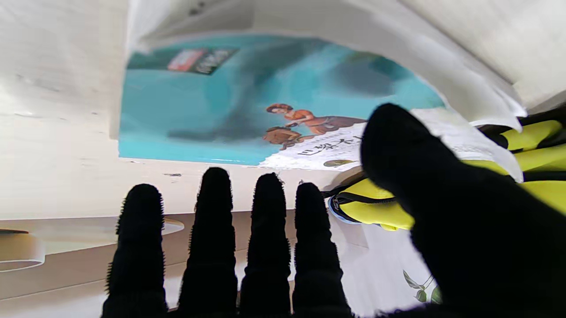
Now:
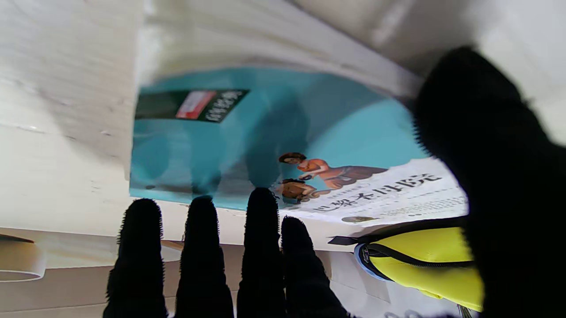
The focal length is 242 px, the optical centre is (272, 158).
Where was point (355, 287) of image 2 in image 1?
[337, 238]
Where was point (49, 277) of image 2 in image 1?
[50, 262]
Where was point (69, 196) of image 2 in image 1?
[61, 177]
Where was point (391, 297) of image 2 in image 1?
[368, 242]
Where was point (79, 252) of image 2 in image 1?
[75, 236]
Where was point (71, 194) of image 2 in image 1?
[64, 175]
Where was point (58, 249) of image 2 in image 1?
[54, 236]
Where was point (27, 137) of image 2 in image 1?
[24, 123]
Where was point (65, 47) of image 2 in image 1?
[56, 46]
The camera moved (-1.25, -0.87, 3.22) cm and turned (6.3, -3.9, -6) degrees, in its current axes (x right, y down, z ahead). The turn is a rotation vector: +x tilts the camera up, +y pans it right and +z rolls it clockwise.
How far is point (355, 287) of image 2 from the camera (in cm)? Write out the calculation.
In image 1: (337, 238)
Lens distortion: small
Corrected for the turn = (337, 238) rotated by (-6.3, 3.9, 6) degrees = (348, 279)
Parallax in y = 279 − 287 = -8 px, too small to triangulate
Depth ≈ 66.6 cm
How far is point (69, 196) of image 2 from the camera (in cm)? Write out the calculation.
In image 1: (61, 177)
Lens distortion: small
Corrected for the turn = (61, 177) rotated by (-6.3, 3.9, 6) degrees = (84, 182)
Parallax in x = 84 − 69 = 15 px
Pixels from centre = 84 − 272 = -188 px
Depth = (focal length × move right − pixels from centre × move ahead) / parallax = (242 × (-1.25) − (-188) × 3.22) / 15 = (-302.5 − (-605.36)) / 15 = 302.86 / 15 = 20.2 cm
